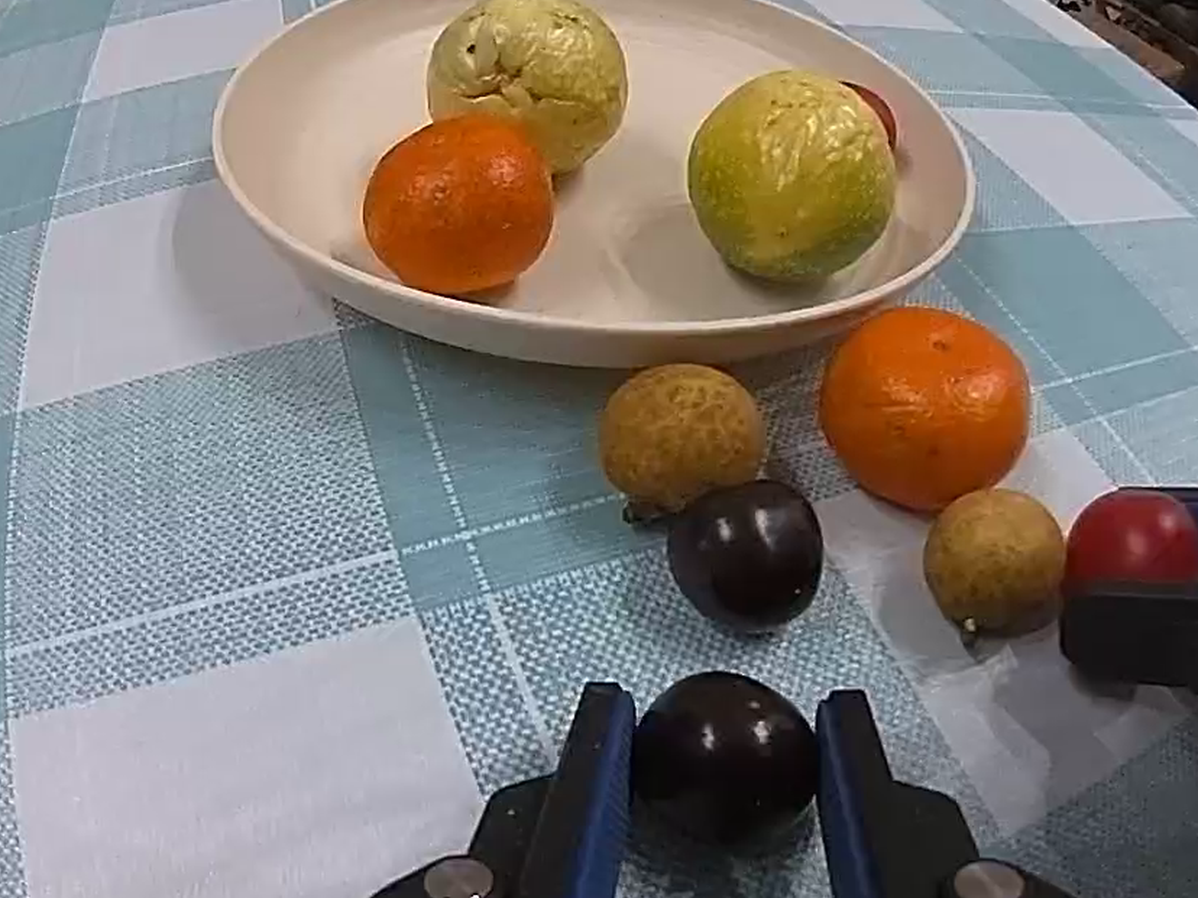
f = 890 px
Q: Measuring how far the red tomato located at 1129,532 is from the dark round fruit located at 744,545, with the tape's end hooked on the red tomato located at 1129,532, which way does the tape run across the photo: left or right?
A: Left
Q: As the camera sees it, on which side, right or left, is the red tomato located at 1129,532 free to be touched without a sideways swipe also catching the yellowish-brown fruit located at 679,434?
A: Right
